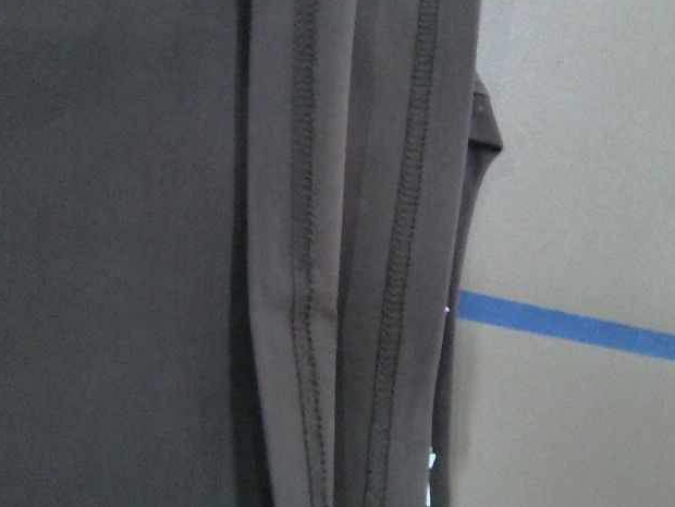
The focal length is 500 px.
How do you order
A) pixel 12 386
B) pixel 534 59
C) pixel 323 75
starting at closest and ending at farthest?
pixel 12 386 < pixel 323 75 < pixel 534 59

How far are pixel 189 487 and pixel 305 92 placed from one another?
0.13 metres

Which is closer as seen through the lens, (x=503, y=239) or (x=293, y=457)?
(x=293, y=457)

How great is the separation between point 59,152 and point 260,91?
0.06m

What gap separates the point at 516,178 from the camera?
184 millimetres

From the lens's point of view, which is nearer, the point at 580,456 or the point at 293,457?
the point at 293,457

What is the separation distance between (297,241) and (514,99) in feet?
0.33

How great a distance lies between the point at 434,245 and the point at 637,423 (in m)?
0.11

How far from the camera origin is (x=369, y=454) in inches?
6.20

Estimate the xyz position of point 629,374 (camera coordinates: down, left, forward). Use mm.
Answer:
(45, -110, 189)

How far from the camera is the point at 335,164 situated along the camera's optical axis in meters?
0.16

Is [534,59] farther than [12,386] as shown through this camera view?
Yes

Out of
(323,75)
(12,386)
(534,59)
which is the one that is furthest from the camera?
(534,59)

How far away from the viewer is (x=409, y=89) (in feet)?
0.56

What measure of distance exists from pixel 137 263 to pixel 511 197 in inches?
5.09

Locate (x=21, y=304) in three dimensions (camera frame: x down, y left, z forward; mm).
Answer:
(14, 90, 143)

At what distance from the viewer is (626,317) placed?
0.626 feet

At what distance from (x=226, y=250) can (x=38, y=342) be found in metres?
0.06

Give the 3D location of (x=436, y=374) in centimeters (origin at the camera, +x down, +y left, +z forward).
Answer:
(3.9, -3.2, 16.4)

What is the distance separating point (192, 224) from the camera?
15.4cm

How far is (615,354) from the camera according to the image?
18.8 centimetres

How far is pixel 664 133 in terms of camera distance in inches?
7.93

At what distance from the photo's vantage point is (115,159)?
0.15m
